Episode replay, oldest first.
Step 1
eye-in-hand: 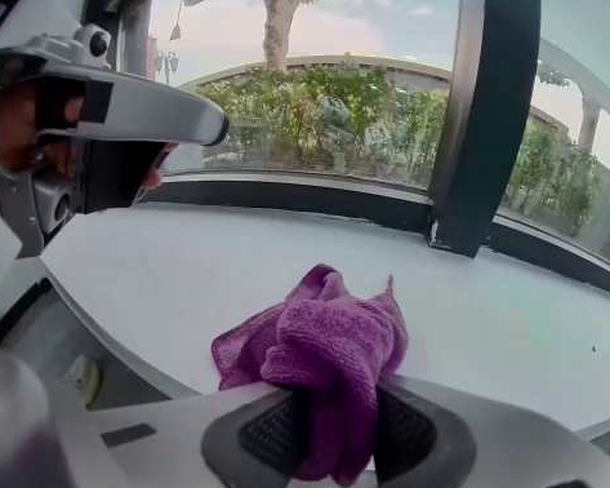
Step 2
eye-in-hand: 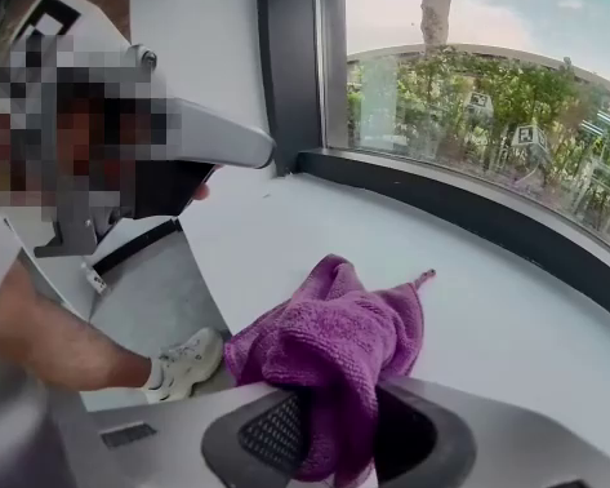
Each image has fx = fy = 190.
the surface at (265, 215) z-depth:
322 mm
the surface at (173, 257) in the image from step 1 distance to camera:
262 mm
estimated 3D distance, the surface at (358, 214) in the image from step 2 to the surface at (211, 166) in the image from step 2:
212 mm
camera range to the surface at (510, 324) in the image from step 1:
124 mm
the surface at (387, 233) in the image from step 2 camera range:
234 mm
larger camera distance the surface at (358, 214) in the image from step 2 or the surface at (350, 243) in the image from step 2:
The surface at (358, 214) in the image from step 2
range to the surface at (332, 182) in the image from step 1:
342 mm
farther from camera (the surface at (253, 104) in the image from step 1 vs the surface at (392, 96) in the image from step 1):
The surface at (253, 104) in the image from step 1
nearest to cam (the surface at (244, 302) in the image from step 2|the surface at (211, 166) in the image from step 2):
The surface at (211, 166) in the image from step 2
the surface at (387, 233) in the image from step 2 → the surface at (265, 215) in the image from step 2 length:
193 mm
